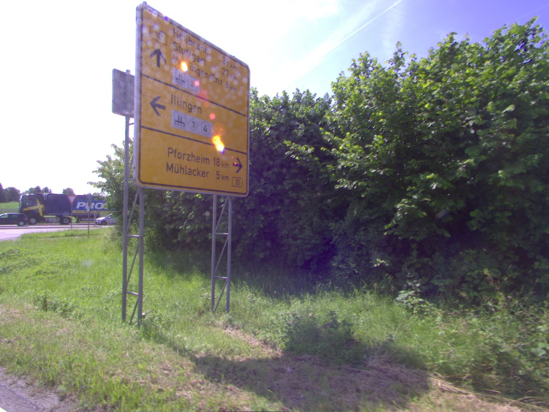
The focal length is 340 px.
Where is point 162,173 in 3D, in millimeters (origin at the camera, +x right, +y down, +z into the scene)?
(-1652, -465, 4899)

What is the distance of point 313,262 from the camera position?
26.1 feet

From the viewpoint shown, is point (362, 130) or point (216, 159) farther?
point (362, 130)

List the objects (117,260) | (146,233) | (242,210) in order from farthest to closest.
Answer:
(146,233), (117,260), (242,210)

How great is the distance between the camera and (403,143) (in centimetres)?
674

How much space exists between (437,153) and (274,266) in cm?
453

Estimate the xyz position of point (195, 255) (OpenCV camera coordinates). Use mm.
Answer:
(-2527, 1505, 10564)

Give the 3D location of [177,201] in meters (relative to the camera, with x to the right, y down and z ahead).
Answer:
(-2.91, -0.12, 9.93)

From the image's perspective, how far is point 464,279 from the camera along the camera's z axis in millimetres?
5874

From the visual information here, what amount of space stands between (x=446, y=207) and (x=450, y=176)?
650 mm

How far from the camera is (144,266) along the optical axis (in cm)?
984

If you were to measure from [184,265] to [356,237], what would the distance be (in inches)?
205

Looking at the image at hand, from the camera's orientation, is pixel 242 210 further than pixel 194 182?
Yes

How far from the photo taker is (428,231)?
20.3 ft

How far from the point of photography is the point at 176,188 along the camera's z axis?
5107mm

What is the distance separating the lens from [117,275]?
9.08m

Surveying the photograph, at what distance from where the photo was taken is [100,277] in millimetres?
8207

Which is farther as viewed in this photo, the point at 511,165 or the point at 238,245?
the point at 238,245

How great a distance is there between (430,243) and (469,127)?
2.36 meters

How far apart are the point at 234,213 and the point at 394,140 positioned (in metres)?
3.92

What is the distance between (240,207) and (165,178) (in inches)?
139

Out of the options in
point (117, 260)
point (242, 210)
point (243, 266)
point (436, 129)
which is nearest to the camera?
point (436, 129)

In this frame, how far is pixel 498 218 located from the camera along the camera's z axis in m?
6.05
